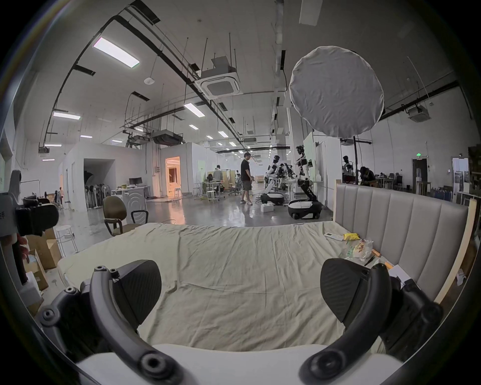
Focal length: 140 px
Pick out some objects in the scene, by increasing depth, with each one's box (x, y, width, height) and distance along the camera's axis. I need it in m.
yellow package: [343, 233, 17, 8]; 0.728 m
white ceiling air conditioner: [195, 56, 48, 44]; 2.715 m
white box: [261, 204, 13, 8]; 3.621 m
white stool: [206, 190, 13, 12]; 5.939 m
white ceiling air conditioner: [129, 135, 21, 10]; 6.128 m
white stool: [174, 188, 8, 11]; 6.905 m

